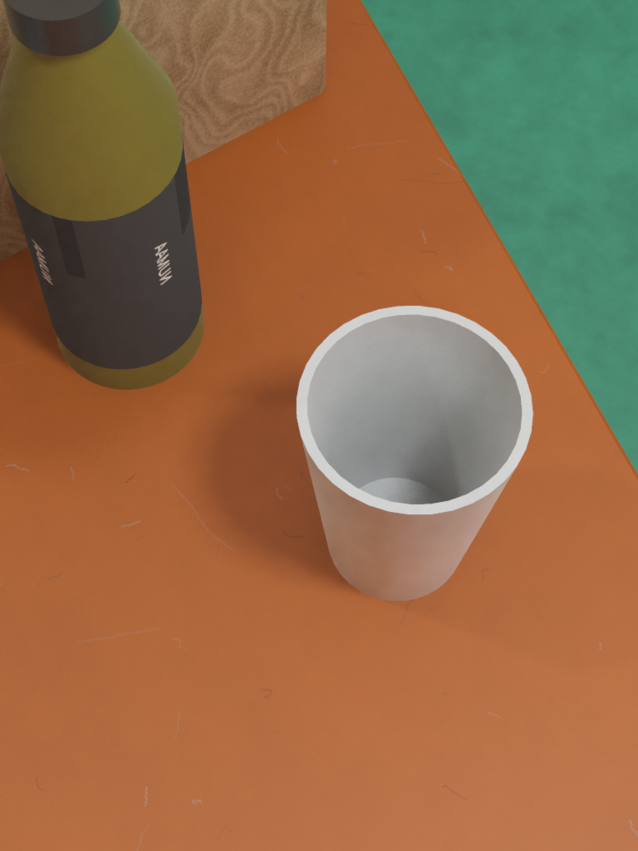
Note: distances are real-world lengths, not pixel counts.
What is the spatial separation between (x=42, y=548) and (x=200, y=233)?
13.8 centimetres

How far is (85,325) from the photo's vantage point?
46.8cm

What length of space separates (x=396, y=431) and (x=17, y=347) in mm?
148

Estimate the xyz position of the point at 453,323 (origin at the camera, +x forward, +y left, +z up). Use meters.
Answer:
(0.409, -0.039, 0.030)

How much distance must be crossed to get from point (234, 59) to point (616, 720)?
270mm

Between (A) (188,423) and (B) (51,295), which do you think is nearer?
(B) (51,295)

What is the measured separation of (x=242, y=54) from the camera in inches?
20.41

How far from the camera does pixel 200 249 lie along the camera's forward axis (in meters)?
0.533

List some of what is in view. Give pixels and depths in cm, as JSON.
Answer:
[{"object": "bottle", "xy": [101, 190], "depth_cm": 40.1}]

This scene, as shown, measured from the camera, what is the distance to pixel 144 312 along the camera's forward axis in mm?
463

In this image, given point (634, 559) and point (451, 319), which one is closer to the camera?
point (451, 319)

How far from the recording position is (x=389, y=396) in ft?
1.456

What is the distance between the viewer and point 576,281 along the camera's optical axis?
5.050 feet

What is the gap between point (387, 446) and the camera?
0.468 metres

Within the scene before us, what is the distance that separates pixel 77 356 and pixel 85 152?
11.7 centimetres

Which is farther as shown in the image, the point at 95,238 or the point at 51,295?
the point at 51,295

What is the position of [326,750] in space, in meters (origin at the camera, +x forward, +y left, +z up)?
(0.446, -0.002, -0.103)

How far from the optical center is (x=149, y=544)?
478 mm
